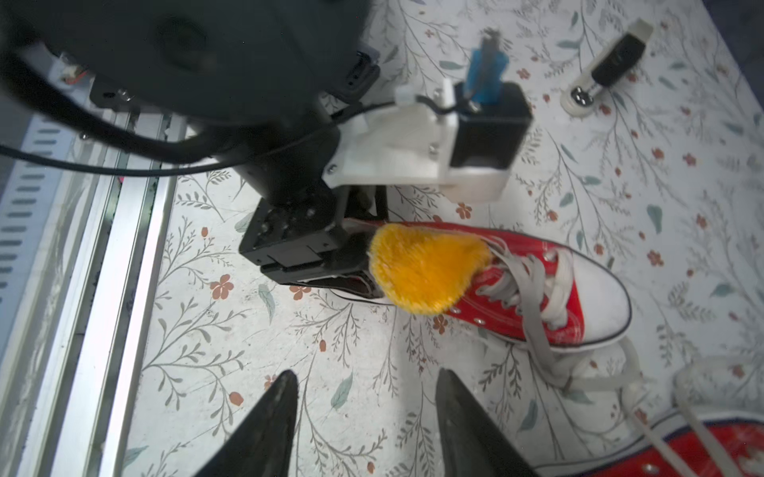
Q1. camera frame is x right, y down, z forward. where is the fuzzy yellow insole, in cm?
A1. (2.8, 1.6, 13.7)

Q2. Roughly where is the shoe relative to the camera, in cm? Use x right, y down, z forward for the axes and give x, y, z.
A2. (11.5, 4.1, 18.3)

